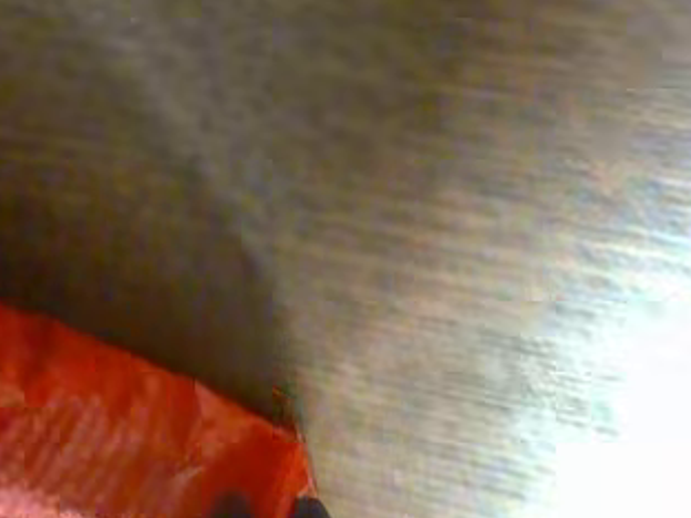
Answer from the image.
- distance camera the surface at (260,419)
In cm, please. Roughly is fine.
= 10
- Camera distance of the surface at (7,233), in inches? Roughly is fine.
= 4
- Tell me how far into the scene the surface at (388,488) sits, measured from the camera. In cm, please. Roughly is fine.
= 10
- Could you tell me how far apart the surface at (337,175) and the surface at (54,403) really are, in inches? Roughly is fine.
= 2
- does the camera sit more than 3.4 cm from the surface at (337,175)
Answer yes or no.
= yes
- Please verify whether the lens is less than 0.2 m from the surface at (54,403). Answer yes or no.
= yes
